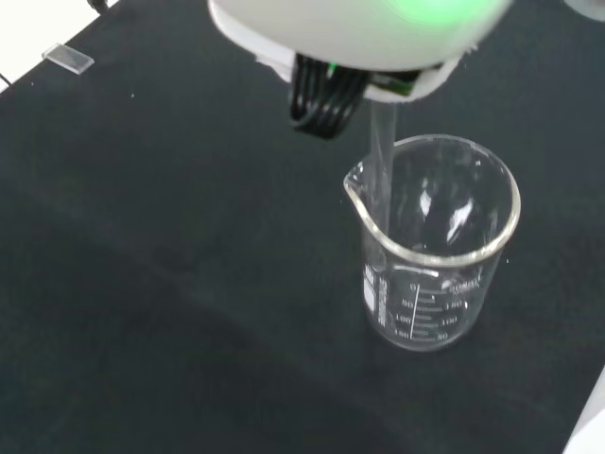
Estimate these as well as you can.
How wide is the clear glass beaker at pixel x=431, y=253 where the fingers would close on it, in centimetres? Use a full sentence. A gripper closing on the clear glass beaker at pixel x=431, y=253 needs an opening of about 6.7 cm.
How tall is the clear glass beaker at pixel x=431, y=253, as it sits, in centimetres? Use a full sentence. The clear glass beaker at pixel x=431, y=253 rises 9.8 cm from the tabletop.
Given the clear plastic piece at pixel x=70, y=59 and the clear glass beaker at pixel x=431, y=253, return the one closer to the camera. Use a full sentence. In the depth comparison of the clear plastic piece at pixel x=70, y=59 and the clear glass beaker at pixel x=431, y=253, the closer one is the clear glass beaker.
